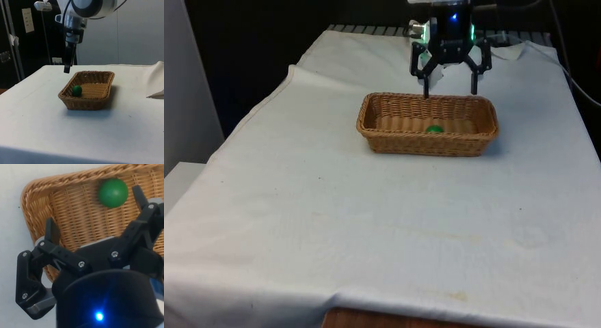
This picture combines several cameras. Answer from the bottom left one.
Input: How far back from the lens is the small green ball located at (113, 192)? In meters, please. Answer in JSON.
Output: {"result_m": 0.337}
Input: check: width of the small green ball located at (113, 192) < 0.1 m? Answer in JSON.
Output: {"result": true}
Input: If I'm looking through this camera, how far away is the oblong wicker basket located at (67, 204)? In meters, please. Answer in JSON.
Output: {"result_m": 0.379}
